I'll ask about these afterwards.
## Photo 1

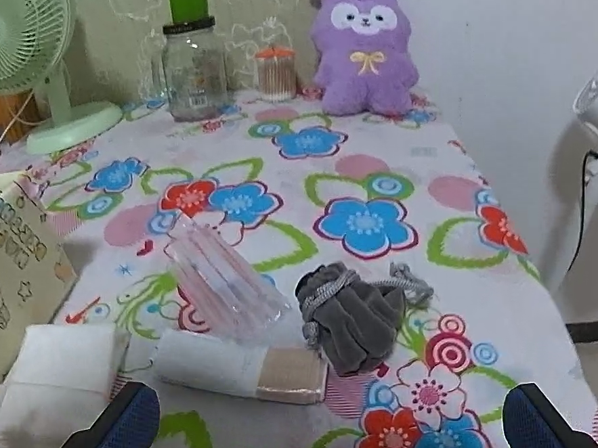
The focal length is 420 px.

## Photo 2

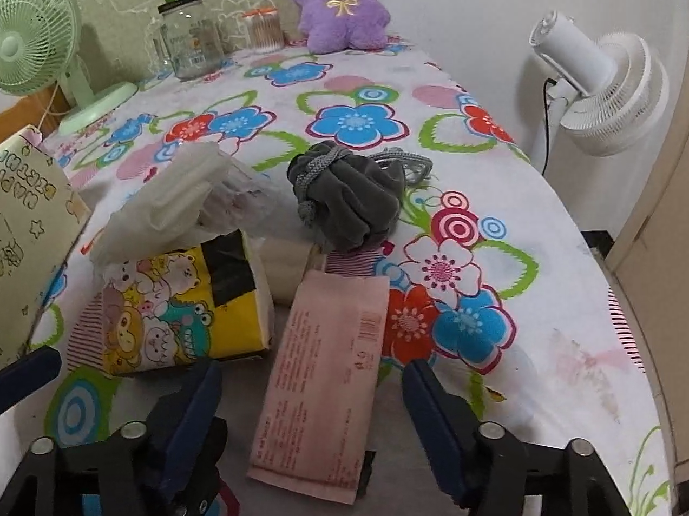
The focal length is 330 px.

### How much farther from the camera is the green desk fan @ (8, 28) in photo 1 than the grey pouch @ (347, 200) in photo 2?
189 mm.

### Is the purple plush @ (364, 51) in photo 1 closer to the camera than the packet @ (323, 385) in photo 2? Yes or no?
No.

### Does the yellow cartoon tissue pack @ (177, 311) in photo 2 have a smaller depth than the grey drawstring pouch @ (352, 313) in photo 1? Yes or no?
Yes.

